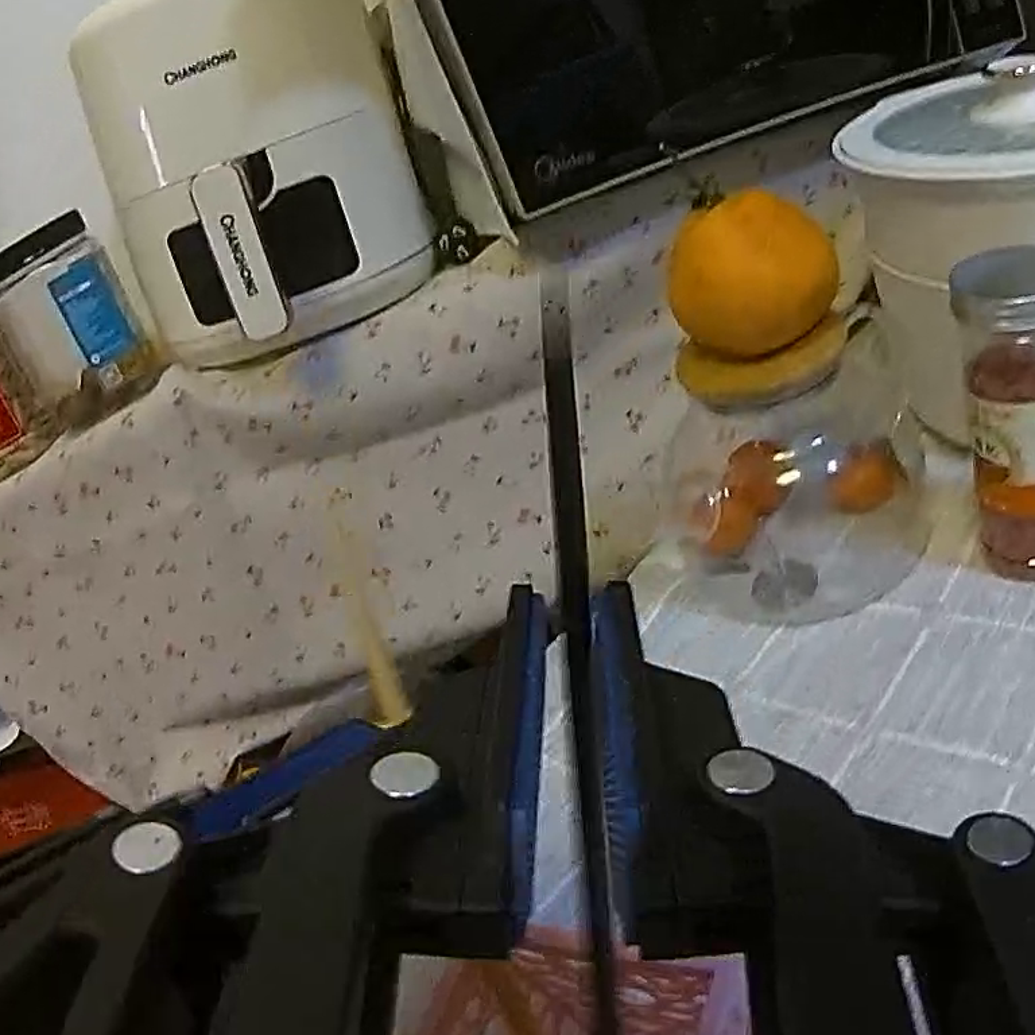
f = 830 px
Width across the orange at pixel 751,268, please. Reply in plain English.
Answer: About 78 mm, judging by the image.
